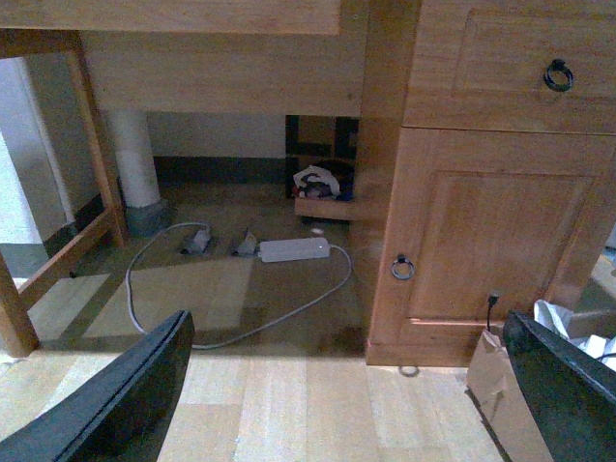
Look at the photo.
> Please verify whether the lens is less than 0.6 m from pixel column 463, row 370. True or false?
False
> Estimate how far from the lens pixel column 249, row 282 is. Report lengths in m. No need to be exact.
1.05 m
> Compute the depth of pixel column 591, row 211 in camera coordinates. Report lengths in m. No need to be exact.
0.63 m
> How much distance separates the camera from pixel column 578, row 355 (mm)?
81 mm
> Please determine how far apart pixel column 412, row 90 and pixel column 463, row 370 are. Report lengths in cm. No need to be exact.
59 cm
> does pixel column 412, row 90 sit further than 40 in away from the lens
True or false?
False
